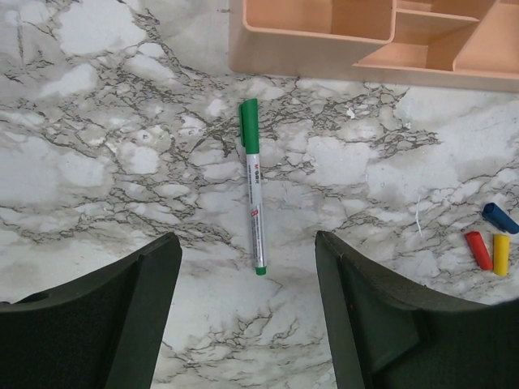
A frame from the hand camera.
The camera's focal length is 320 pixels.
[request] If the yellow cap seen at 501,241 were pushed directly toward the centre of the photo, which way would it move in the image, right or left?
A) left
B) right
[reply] A) left
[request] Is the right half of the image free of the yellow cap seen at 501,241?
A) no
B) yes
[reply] A) no
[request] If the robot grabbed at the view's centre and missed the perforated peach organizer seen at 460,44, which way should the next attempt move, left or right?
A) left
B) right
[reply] B) right
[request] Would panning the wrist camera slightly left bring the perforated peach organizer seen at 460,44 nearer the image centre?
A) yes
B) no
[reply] B) no
